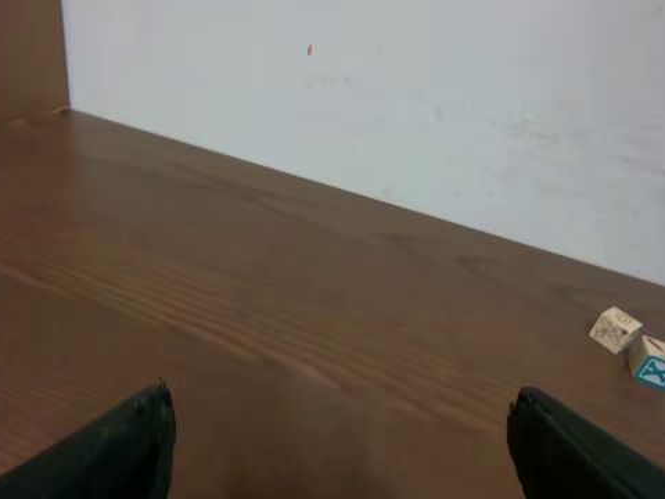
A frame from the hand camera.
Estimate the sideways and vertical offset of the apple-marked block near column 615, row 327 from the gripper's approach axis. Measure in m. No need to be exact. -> right by 0.26 m and down by 0.18 m
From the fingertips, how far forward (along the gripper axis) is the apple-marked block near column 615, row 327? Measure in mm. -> around 282 mm
